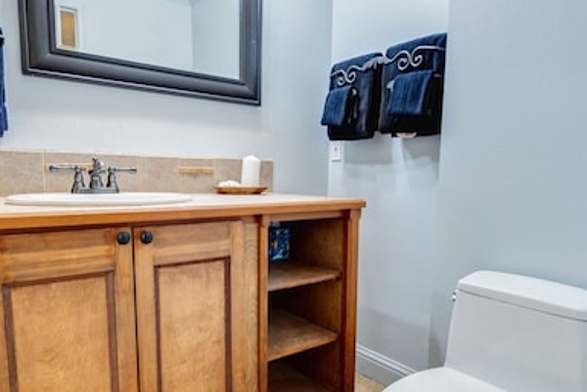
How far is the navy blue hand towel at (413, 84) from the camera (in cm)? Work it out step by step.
Edges: (416, 38), (409, 135)
True size: about 37.1 cm
Size in the image = sqrt((416 - 409)^2 + (135 - 38)^2) = 97 px
Focal length: about 420 px
Depth = focal length * true size / size in the image = 420 * 37.1 / 97 = 160.6 cm
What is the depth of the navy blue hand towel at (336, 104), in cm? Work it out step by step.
Edges: (343, 86), (334, 127)
True size: about 19.0 cm
Size in the image = sqrt((343 - 334)^2 + (127 - 86)^2) = 42 px
Depth = focal length * true size / size in the image = 420 * 19.0 / 42 = 190.0 cm
